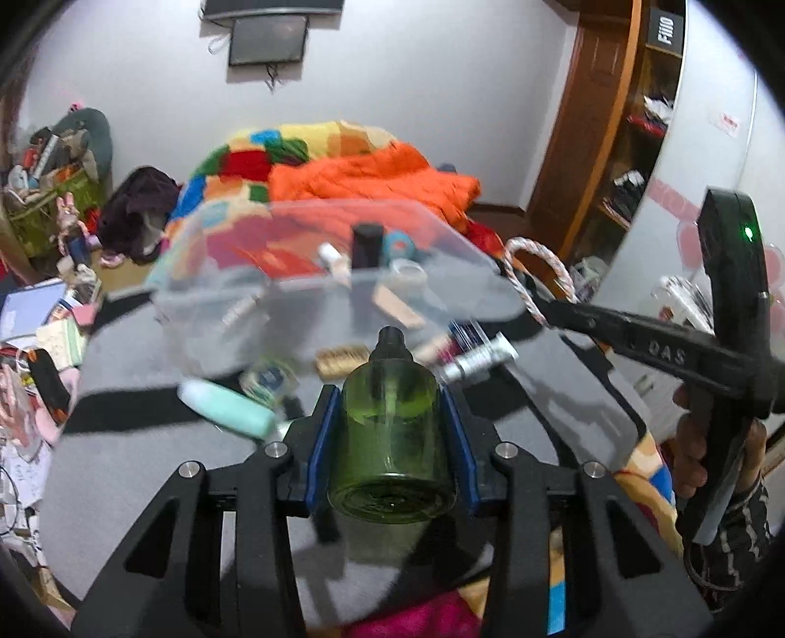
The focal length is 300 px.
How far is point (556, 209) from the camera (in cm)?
200.4
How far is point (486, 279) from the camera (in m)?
0.24
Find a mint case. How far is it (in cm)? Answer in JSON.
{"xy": [226, 410], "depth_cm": 16.5}
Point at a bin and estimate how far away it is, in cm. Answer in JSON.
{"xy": [344, 295], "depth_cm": 19.9}
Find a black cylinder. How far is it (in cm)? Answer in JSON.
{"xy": [367, 246], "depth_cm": 21.5}
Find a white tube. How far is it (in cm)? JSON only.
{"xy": [479, 358], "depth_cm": 23.4}
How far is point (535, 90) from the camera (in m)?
1.61
